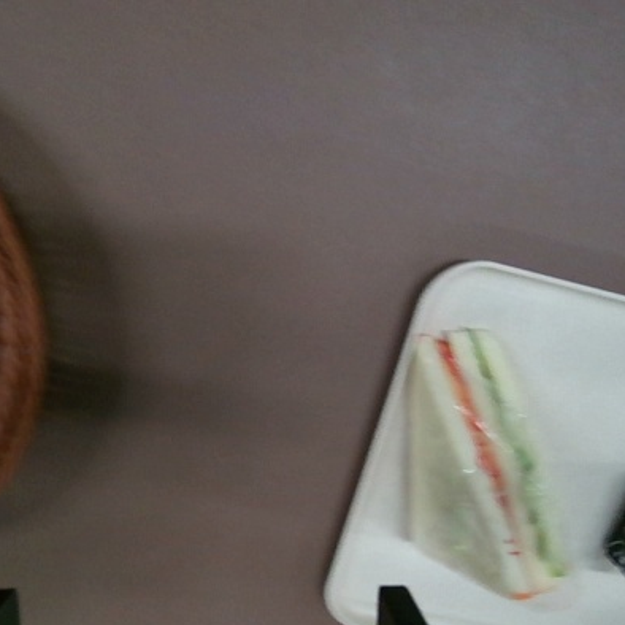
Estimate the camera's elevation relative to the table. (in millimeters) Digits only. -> 354
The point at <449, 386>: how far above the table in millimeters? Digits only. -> 28
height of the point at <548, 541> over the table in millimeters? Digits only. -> 96
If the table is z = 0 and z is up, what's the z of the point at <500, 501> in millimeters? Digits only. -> 82
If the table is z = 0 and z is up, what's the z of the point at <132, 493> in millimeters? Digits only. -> 0
